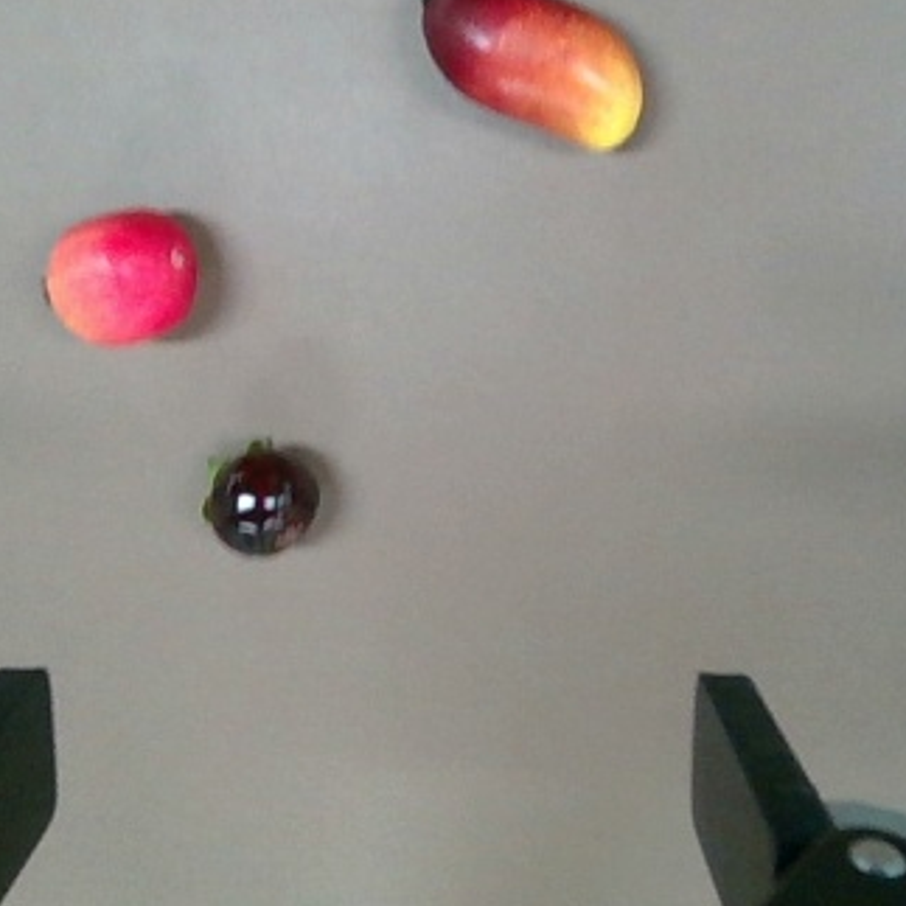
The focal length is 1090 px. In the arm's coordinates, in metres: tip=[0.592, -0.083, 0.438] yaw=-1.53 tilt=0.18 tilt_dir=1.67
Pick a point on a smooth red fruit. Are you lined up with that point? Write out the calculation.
Smooth red fruit: at (523, 51)
Going straight down, the gripper lands at: (565, 350)
Gap right in the picture ≈ -0.015 m
Gap up in the picture ≈ 0.153 m
Picture right, in the arm's axes = (cos(yaw), sin(yaw)) = (cos(-1.53), sin(-1.53)) = (0.041, -0.999)
Picture up, in the arm's axes = (-sin(yaw), cos(yaw)) = (0.999, 0.041)
Move = gap right × picture right + gap up × picture up = -0.015 × (0.041, -0.999) + 0.153 × (0.999, 0.041) = (0.152, 0.021) m
Target = tip + move = (0.592, -0.083) + (0.152, 0.021) = (0.744, -0.062) m
Length of the move = √(0.152² + 0.021²) = 0.153 m
Lined up (within 0.02 m)? 0.153 ≥ 0.02, so no
